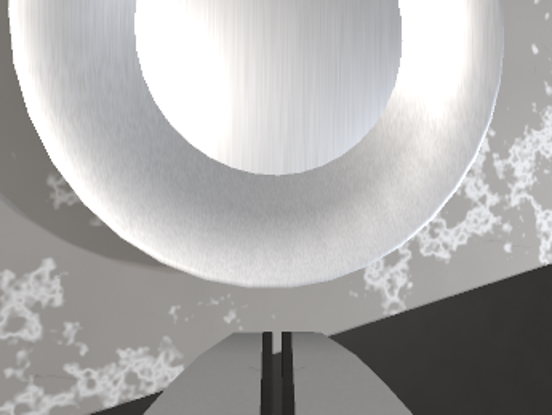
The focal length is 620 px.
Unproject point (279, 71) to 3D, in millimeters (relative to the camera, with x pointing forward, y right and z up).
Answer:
(309, 2, 69)

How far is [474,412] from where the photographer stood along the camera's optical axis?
1.585 m

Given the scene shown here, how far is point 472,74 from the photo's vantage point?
0.335m

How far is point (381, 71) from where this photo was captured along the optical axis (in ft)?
1.081

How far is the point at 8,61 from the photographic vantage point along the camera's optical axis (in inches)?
10.56

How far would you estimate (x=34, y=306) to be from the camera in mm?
288

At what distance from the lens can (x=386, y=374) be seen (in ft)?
4.850

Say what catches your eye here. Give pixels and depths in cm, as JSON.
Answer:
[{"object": "plate", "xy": [256, 21], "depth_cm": 30.1}]

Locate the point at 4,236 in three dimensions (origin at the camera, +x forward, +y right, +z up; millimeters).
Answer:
(278, -121, -12)

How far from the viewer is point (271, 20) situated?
0.304 meters

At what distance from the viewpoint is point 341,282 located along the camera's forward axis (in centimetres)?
34.3
